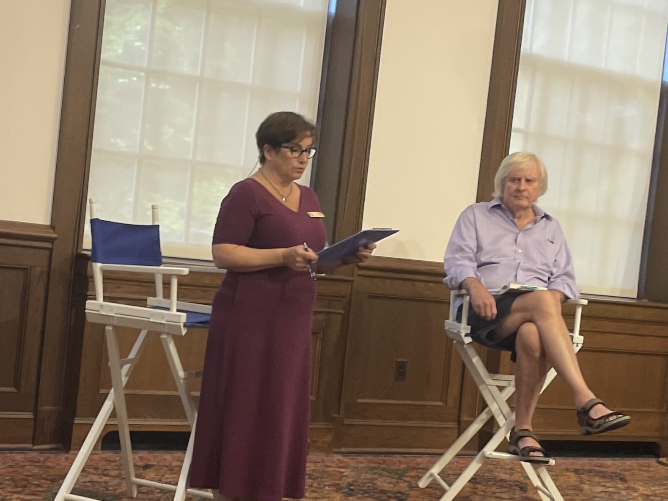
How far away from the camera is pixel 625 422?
9.76 feet

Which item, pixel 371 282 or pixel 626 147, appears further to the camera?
pixel 626 147

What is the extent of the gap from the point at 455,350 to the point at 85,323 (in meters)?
1.89

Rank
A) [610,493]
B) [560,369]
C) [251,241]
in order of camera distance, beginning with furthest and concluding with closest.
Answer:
1. [610,493]
2. [560,369]
3. [251,241]

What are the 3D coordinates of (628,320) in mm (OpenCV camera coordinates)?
(1643, 394, 5071)

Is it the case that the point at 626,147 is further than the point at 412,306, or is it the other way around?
the point at 626,147

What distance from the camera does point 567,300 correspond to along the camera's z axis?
3.72 m

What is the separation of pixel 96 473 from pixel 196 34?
209cm

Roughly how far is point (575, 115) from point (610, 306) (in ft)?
3.79

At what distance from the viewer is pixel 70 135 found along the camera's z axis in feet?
12.4

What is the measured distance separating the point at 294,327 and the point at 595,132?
10.9 feet

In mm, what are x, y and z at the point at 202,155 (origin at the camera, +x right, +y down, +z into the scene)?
(-639, -461, 4347)

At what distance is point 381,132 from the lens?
450 centimetres

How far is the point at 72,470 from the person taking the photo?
2899 mm

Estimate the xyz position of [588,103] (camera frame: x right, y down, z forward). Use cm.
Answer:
(150, -87, 536)

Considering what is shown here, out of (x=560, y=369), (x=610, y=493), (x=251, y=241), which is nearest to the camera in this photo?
(x=251, y=241)

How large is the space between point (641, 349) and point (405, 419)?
60.0 inches

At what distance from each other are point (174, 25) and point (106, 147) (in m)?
0.67

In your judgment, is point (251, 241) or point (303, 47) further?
point (303, 47)

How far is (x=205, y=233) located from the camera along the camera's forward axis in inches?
172

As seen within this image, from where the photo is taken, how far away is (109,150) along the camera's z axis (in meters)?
4.14

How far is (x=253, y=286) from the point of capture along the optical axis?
2662 mm

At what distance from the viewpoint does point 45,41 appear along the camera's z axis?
372 cm
